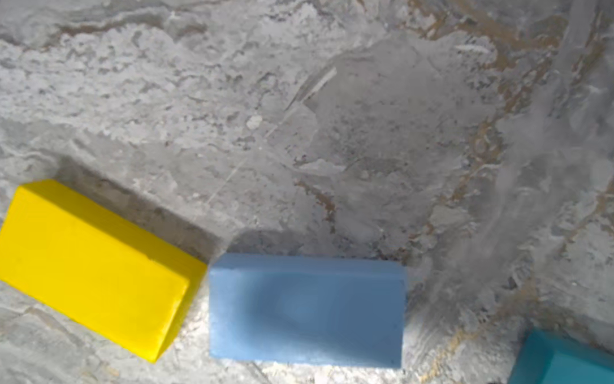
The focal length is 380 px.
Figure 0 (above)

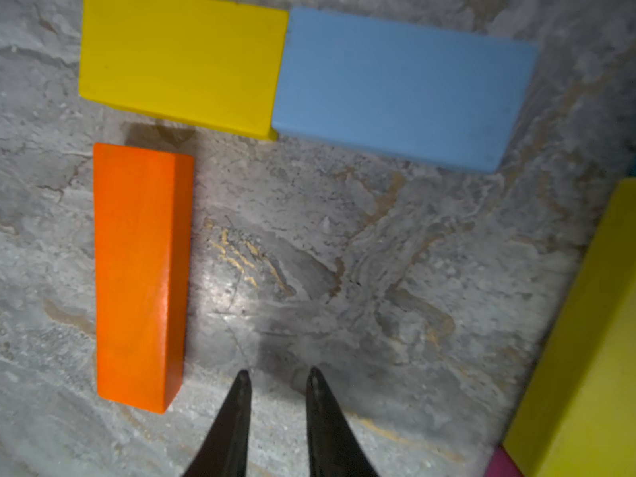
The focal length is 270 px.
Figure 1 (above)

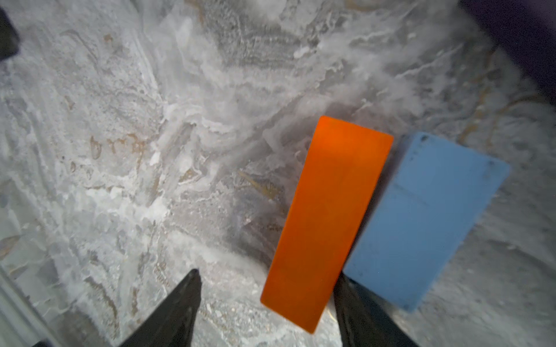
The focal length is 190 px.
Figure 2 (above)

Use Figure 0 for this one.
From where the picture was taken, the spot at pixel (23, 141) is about 13.6 cm away.
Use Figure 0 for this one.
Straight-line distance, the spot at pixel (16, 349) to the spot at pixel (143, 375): 4.7 cm.
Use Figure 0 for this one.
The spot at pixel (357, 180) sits 12.4 cm from the camera.
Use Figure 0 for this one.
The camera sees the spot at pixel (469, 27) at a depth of 11.5 cm.
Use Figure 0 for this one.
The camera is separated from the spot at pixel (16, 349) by 14.6 cm.
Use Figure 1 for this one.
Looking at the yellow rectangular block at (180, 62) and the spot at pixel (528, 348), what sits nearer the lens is the yellow rectangular block at (180, 62).
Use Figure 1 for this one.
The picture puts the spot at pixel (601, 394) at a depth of 8.6 cm.
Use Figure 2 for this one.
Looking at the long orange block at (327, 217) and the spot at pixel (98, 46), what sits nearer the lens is the long orange block at (327, 217).
